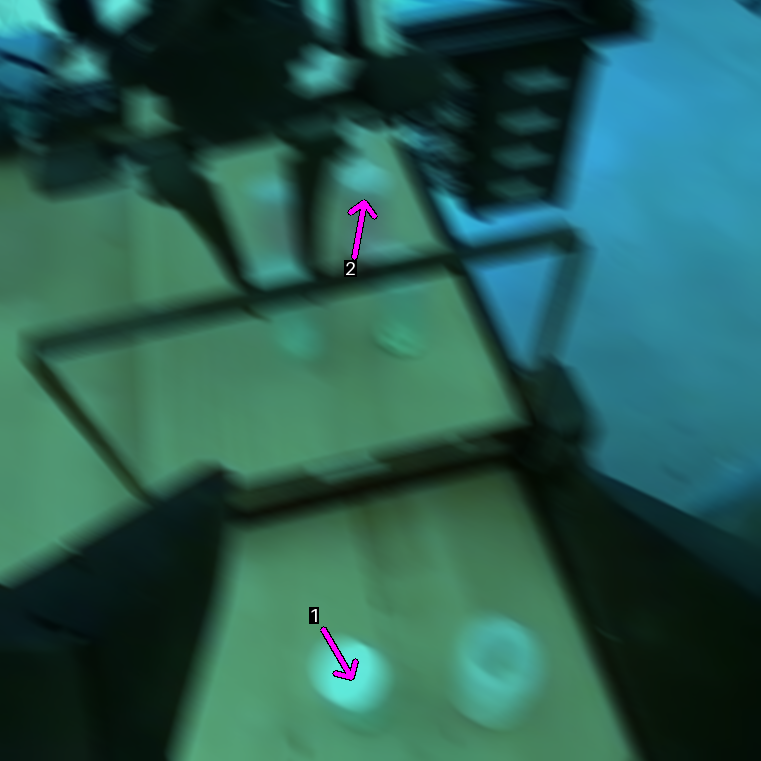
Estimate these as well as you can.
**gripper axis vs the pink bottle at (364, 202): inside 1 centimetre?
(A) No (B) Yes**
A

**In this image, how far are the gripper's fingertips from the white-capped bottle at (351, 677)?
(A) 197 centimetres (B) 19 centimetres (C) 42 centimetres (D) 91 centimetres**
B

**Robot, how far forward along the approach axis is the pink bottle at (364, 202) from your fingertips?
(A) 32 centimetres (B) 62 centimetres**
A

